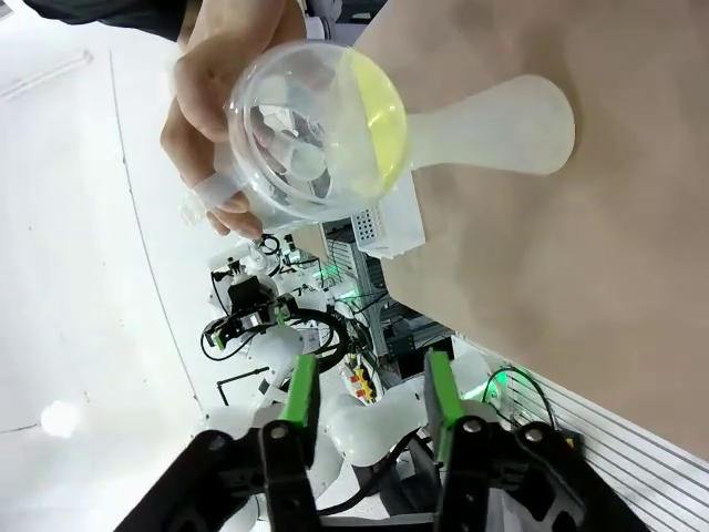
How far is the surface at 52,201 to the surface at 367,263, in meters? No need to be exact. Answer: 3.8 metres.
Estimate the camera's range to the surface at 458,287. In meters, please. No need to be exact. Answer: 0.7 metres.
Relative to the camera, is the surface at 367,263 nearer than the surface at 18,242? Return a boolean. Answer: True
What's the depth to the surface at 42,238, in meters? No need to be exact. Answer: 3.5 metres.
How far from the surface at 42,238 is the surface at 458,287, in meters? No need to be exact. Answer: 4.6 metres.
